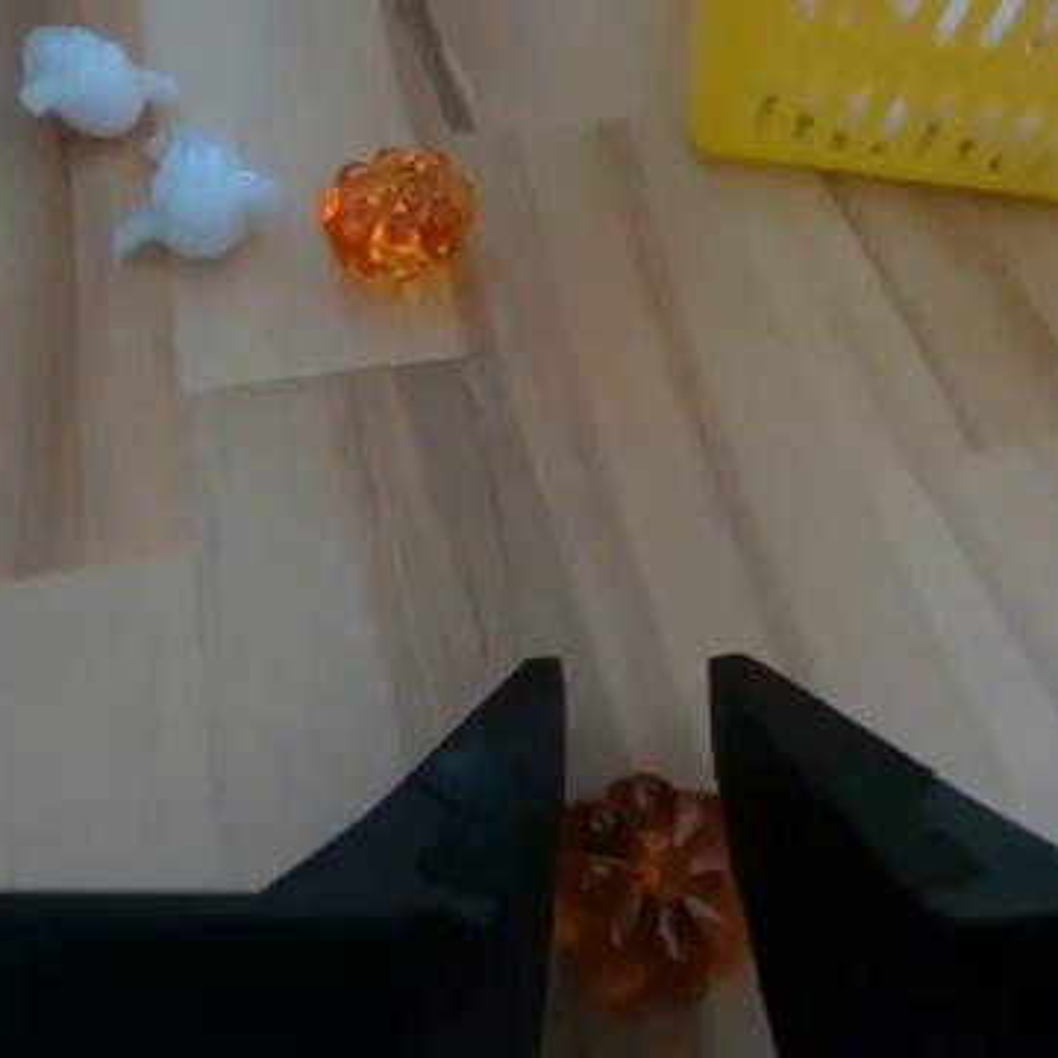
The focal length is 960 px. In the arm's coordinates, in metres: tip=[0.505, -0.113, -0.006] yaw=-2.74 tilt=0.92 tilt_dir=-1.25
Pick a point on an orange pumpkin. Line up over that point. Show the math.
Orange pumpkin: pixel (642, 880)
Spot straight below the gripper: (633, 695)
Gap right in the image ≈ -0.001 m
Gap up in the image ≈ -0.021 m
Image right, in the arm's axes = (cos(yaw), sin(yaw)) = (cos(-2.74), sin(-2.74)) = (-0.920, -0.391)
Image up, in the arm's axes = (-sin(yaw), cos(yaw)) = (0.391, -0.920)
Move = gap right × image right + gap up × image up = -0.001 × (-0.920, -0.391) + (-0.021) × (0.391, -0.920) = (-0.007, 0.020) m
Target = tip + move = (0.505, -0.113) + (-0.007, 0.020) = (0.498, -0.093) m
Length of the move = √((-0.007)² + 0.020²) = 0.021 m
Lined up to begin with (within 0.02 m)? 0.021 ≥ 0.02, so no
